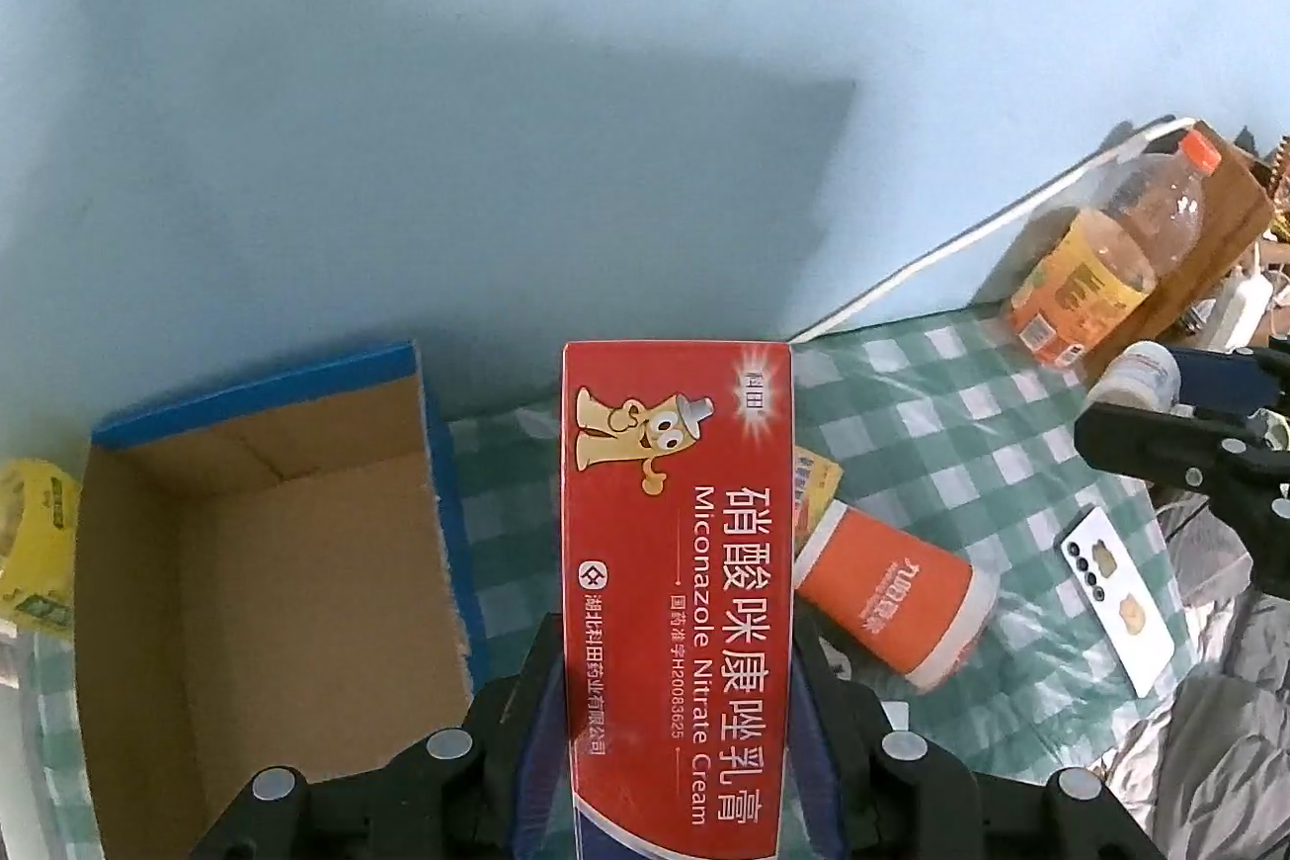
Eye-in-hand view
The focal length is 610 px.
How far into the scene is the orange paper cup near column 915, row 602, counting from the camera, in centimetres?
29.7 centimetres

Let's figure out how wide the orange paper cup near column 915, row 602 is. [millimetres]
64 millimetres

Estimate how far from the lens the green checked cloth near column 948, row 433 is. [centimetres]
42.4 centimetres

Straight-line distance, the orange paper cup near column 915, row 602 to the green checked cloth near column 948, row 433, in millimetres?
179 millimetres

